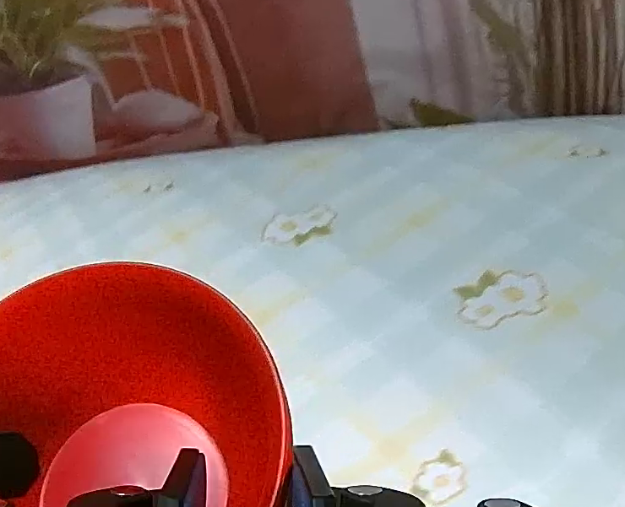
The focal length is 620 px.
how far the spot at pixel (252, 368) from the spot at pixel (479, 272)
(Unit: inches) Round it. Approximately 8 inches
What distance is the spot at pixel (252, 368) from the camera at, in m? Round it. Approximately 0.16 metres
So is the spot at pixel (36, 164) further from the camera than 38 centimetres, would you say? Yes
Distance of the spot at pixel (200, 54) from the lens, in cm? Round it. Approximately 54 centimetres
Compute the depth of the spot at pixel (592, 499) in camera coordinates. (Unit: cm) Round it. Approximately 21 centimetres
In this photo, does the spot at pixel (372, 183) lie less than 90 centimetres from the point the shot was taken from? Yes
